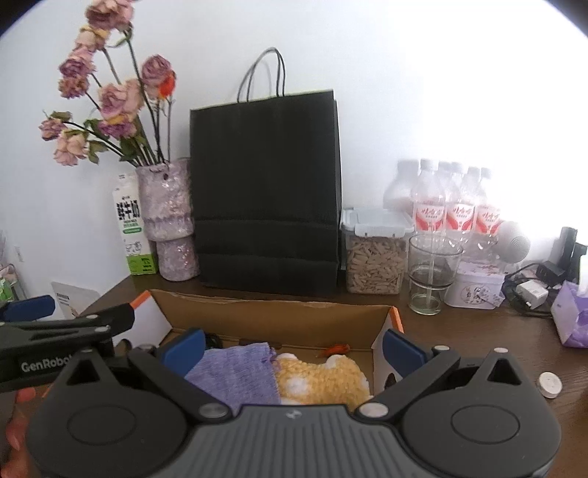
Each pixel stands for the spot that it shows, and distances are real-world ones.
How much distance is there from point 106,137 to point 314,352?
0.571 meters

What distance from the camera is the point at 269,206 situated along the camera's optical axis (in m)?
0.428

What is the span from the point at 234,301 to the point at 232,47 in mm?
493

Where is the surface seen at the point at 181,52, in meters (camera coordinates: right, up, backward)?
(-0.250, 0.466, -0.424)

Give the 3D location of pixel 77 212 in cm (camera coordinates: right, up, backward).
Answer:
(-71.6, 17.2, -67.5)

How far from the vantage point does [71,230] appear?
715mm

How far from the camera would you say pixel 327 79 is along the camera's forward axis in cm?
41.4

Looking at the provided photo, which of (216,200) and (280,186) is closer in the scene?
(280,186)

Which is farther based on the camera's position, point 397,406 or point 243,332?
point 243,332

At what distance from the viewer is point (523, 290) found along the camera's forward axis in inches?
14.93

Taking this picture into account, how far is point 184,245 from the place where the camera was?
0.513 meters

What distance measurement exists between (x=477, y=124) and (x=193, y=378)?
0.599 meters

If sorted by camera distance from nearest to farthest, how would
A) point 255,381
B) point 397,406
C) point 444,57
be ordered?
point 397,406 < point 255,381 < point 444,57

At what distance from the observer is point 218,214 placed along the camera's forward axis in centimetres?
45.4

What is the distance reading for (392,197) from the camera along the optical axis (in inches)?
18.99

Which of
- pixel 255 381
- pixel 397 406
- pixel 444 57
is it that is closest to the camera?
pixel 397 406

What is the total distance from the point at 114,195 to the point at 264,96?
1.247 ft

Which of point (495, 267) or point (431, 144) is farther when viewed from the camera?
point (431, 144)

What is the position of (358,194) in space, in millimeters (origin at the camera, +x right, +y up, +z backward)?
(119, 135, -499)

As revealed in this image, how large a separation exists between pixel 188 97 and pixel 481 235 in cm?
64.8

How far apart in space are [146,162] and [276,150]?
0.254 m

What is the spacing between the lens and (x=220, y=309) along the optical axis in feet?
1.111

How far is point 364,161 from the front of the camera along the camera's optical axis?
471mm
